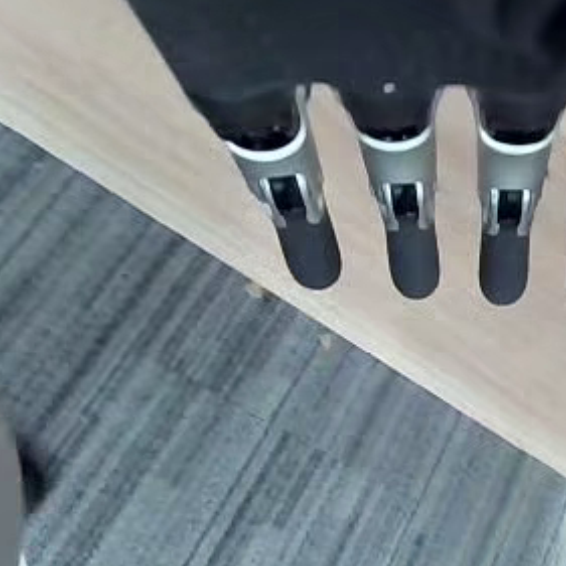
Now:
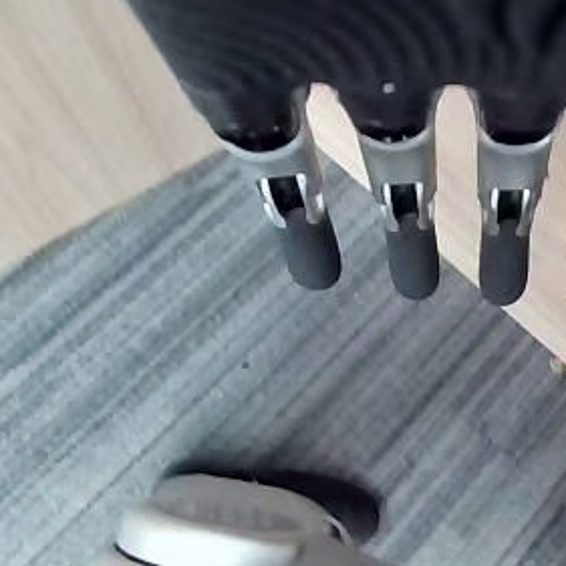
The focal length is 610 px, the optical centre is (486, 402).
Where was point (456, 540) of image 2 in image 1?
[167, 491]
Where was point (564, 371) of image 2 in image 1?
[265, 295]
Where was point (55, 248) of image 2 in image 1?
out of view
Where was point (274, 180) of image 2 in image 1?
on the gripper
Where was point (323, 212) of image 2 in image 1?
on the gripper
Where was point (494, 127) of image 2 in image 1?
on the gripper
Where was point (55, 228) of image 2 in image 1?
out of view
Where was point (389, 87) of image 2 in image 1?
on the gripper
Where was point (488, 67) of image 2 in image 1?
on the gripper
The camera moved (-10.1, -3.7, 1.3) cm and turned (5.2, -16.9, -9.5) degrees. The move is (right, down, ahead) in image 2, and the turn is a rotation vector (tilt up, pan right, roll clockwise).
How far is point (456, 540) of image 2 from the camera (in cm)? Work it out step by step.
In image 1: (167, 491)
Lens distortion: small
Without the rotation = (167, 491) rotated by (-5.2, 16.9, 9.5) degrees = (354, 501)
Parallax in x = 354 - 456 = -102 px
Pixels from centre = 354 - 486 = -132 px
Depth = (focal length × move right - pixels from centre × move ahead) / parallax = (610 × (-10.1) - (-132) × 1.3) / (-102) = (-6161 - (-171.6)) / (-102) = -5989.4 / (-102) = 58.7 cm
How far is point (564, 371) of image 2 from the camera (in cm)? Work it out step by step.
In image 1: (265, 295)
Lens distortion: small
Without the rotation = (265, 295) rotated by (-5.2, 16.9, 9.5) degrees = (469, 338)
Parallax in x = 469 - 564 = -95 px
Pixels from centre = 469 - 486 = -17 px
Depth = (focal length × move right - pixels from centre × move ahead) / parallax = (610 × (-10.1) - (-17) × 1.3) / (-95) = (-6161 - (-22.1)) / (-95) = -6138.9 / (-95) = 64.6 cm
